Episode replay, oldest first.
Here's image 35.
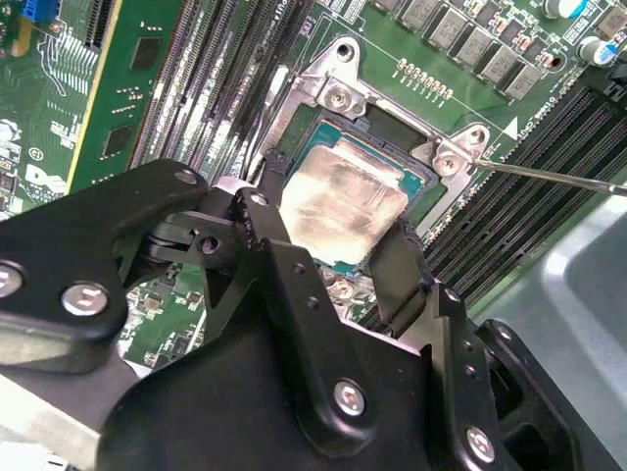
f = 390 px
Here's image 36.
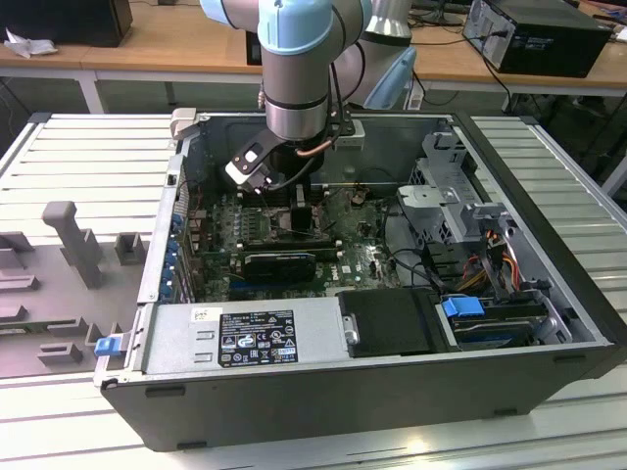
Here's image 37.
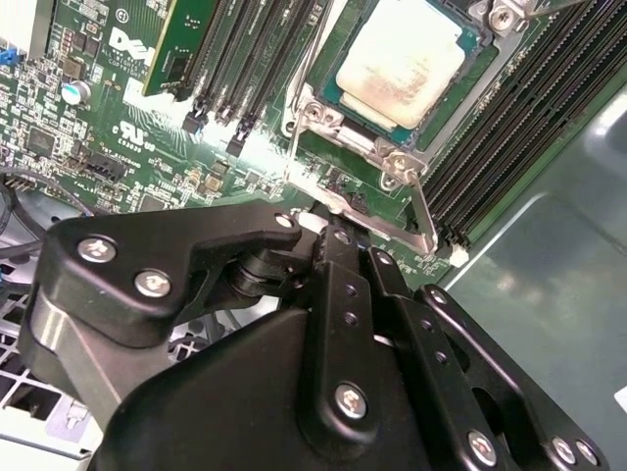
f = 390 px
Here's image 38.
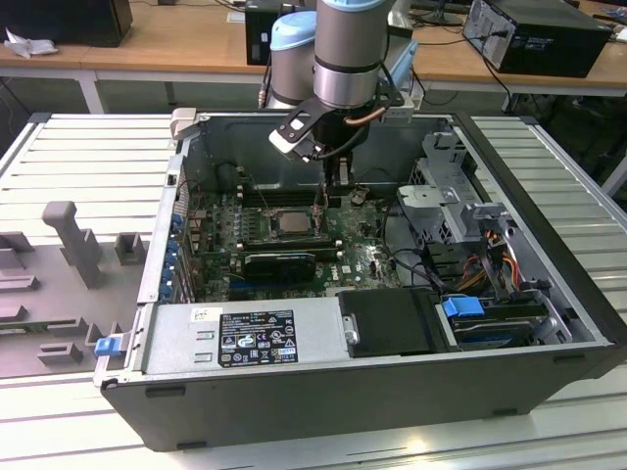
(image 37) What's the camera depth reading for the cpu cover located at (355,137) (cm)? 17.8 centimeters
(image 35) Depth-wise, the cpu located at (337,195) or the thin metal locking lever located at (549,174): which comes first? The thin metal locking lever
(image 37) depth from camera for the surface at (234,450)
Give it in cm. 5.3 centimeters
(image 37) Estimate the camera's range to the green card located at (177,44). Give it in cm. 14.1 centimeters
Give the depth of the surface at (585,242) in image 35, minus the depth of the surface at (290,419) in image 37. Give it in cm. 9.6 centimeters
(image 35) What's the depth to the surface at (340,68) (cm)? 12.5 centimeters
